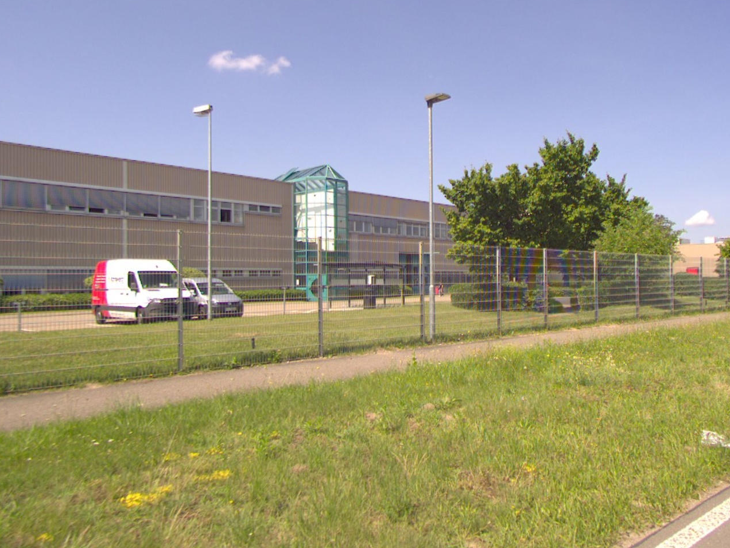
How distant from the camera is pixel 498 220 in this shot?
29297mm

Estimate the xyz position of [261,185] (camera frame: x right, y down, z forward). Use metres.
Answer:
(-8.80, -7.28, 48.87)

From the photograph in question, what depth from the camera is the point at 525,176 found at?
1031 inches

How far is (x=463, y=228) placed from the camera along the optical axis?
92.1ft

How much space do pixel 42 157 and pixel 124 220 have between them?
634cm

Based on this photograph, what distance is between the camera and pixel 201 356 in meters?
9.15

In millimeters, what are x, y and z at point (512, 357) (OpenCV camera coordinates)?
(2296, 1242, 8829)

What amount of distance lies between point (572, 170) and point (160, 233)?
29630 millimetres

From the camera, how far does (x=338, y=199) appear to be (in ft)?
181

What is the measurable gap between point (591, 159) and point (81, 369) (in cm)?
2583

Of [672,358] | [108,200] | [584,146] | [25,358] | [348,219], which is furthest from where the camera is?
[348,219]

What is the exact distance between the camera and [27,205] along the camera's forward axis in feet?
120

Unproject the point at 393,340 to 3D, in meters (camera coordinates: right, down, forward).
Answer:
(0.56, 1.25, 11.15)

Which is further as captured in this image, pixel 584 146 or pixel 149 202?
pixel 149 202

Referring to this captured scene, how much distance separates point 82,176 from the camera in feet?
128

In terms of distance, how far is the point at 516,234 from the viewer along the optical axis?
90.9 feet

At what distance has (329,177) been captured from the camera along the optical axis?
50185mm

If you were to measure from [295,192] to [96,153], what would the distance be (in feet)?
71.9

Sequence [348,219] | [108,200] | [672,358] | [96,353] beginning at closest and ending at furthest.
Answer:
1. [96,353]
2. [672,358]
3. [108,200]
4. [348,219]

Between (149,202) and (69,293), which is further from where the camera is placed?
(149,202)

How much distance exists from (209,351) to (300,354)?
5.01ft

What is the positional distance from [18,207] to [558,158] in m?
32.4

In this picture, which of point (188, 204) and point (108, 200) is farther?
point (188, 204)
